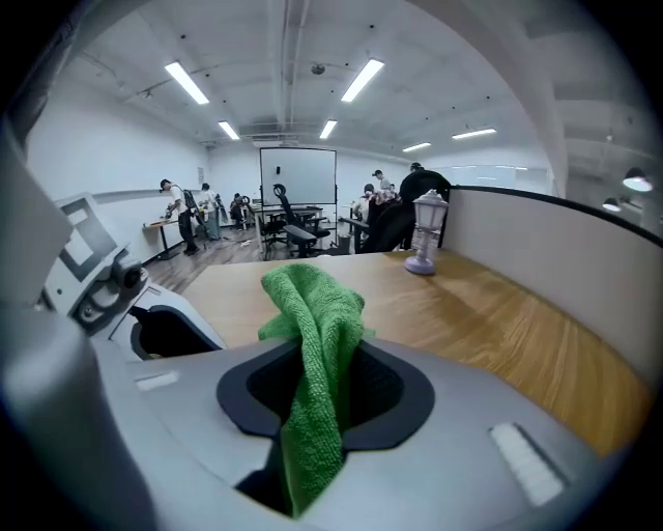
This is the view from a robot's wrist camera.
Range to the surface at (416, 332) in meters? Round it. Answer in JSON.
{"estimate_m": 0.19}
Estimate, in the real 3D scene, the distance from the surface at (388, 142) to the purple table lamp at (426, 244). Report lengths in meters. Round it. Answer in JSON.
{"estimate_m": 6.67}
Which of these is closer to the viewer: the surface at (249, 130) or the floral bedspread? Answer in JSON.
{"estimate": null}
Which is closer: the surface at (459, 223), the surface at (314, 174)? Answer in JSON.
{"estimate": "surface at (459, 223)"}
